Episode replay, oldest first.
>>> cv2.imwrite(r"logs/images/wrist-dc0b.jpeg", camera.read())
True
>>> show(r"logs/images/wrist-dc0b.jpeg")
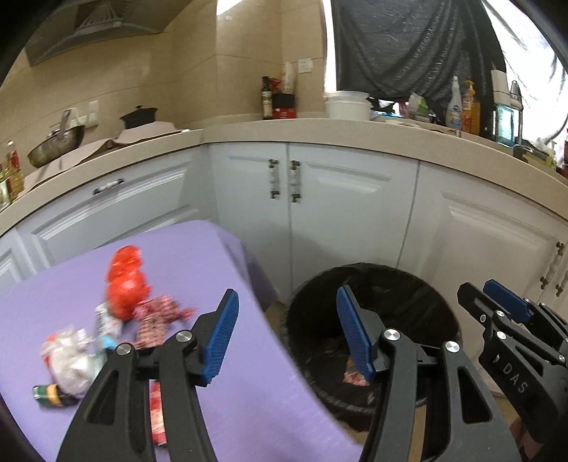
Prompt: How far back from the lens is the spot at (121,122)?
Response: Approximately 79.6 cm

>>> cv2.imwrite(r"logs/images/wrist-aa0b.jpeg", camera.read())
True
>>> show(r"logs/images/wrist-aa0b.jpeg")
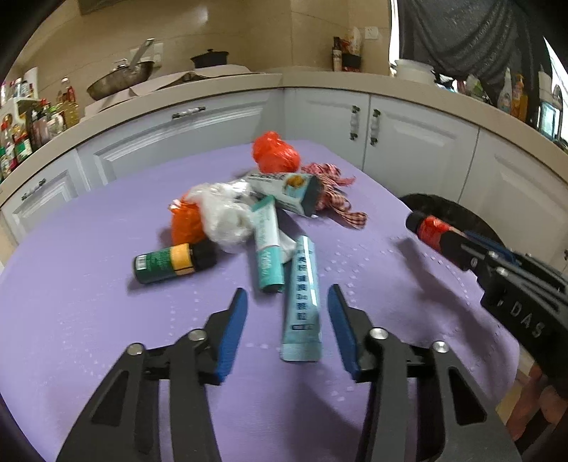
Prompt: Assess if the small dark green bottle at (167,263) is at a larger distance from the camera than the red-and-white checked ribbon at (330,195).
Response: No

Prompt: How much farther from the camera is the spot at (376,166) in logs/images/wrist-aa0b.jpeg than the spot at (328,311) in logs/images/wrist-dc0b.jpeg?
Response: 25.3 cm

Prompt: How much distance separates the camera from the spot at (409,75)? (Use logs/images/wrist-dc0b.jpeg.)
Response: Approximately 66.0 cm

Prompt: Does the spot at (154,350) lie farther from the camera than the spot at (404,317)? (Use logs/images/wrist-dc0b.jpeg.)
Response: No

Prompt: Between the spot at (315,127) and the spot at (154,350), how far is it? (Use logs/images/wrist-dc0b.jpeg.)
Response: Approximately 50.2 cm

